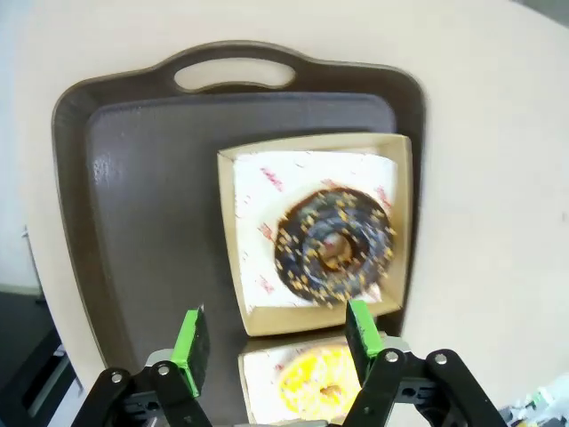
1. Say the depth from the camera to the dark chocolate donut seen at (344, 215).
224mm.
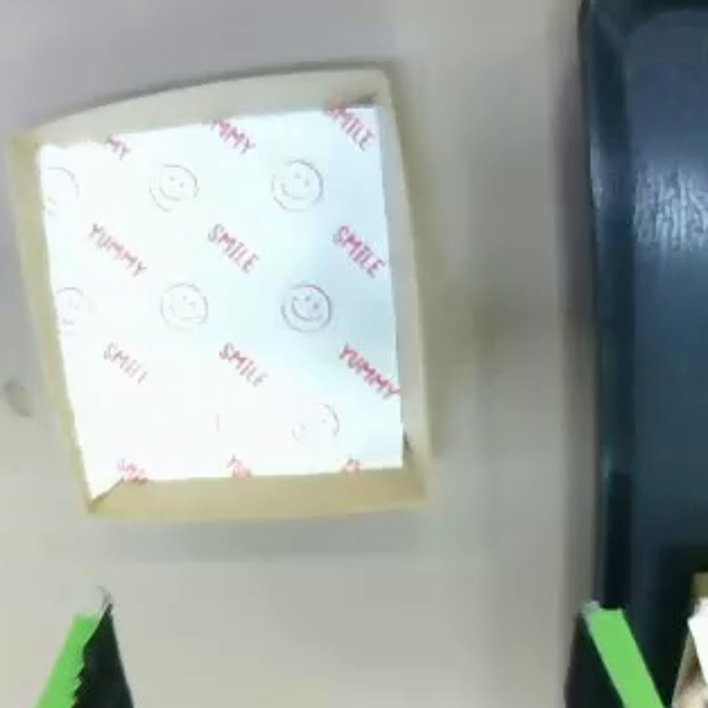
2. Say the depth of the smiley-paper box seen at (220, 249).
288mm.
